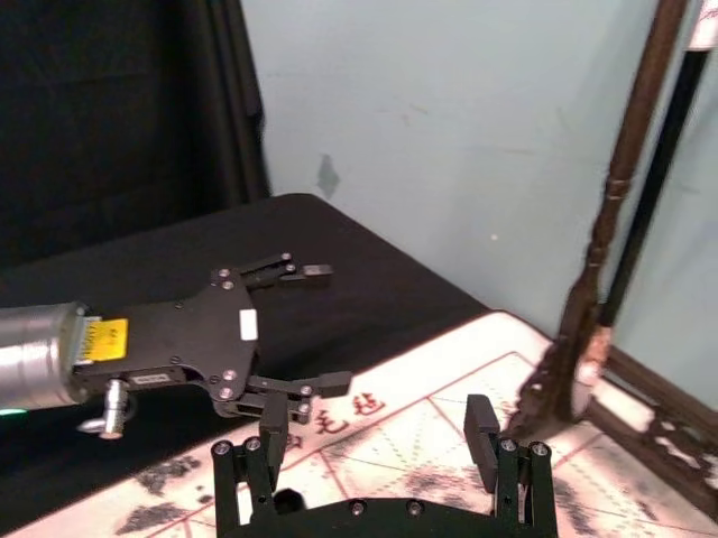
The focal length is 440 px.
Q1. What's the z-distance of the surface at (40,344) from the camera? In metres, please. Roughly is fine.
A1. 0.22 m.

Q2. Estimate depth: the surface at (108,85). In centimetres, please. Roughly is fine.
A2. 72 cm.

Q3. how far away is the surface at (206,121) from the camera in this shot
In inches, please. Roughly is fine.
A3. 32 in.

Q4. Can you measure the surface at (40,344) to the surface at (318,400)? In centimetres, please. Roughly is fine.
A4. 21 cm.

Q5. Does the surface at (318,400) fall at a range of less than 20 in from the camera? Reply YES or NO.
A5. YES.

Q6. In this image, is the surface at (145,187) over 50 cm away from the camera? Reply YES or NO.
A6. YES.

